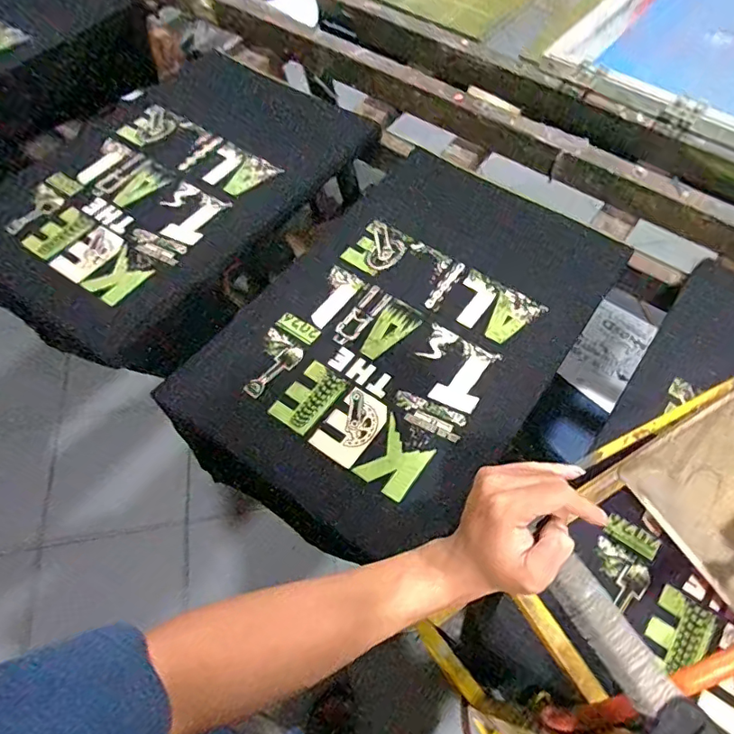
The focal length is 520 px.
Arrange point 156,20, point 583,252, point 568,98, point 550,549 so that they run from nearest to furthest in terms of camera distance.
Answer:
point 550,549
point 583,252
point 568,98
point 156,20

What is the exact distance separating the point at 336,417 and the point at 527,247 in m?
0.407

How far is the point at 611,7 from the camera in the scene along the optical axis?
102.0 centimetres

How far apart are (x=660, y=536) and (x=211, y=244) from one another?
2.439 feet

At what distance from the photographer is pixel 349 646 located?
371 mm

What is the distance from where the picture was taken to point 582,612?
339mm

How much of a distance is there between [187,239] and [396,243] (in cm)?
32.0

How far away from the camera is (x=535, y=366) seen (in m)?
0.670

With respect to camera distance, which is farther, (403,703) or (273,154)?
(403,703)

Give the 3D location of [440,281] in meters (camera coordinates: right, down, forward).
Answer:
(0.107, -0.121, 0.749)

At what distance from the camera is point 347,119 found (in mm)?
950

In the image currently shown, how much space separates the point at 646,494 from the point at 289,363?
0.452 meters

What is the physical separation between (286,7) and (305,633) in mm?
1171

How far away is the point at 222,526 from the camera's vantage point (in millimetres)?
1499

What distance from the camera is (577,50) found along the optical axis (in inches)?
37.65

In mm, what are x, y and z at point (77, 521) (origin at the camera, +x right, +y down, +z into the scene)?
(-839, 457, 1565)

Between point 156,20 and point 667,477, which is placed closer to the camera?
point 667,477

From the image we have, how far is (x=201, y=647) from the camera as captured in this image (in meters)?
0.361

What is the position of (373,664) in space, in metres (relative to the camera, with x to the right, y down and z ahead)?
(0.019, 0.774, 1.304)

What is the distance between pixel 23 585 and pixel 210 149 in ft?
4.485

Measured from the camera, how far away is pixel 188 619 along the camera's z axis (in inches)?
14.90

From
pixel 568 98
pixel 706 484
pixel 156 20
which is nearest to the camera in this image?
pixel 706 484

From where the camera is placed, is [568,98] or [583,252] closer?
[583,252]
